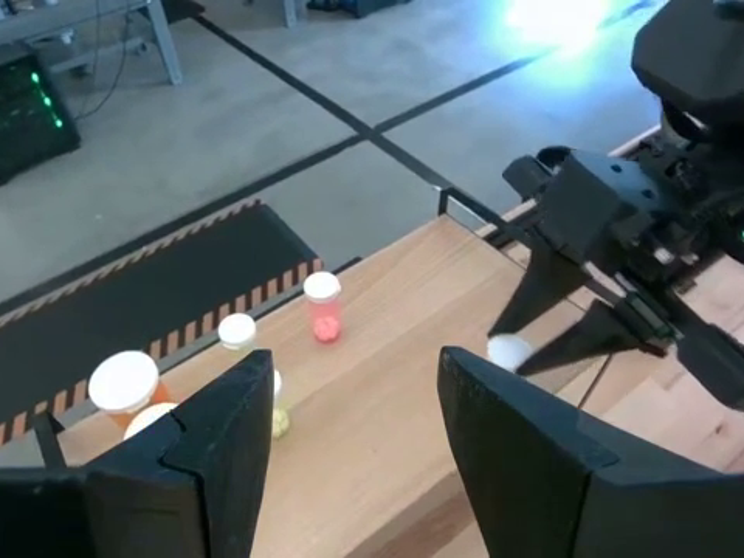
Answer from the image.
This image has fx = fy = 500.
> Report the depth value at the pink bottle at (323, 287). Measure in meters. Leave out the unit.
0.379
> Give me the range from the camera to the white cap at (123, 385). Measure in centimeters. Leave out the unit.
33.1
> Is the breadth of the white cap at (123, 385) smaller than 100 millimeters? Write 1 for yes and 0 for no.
1
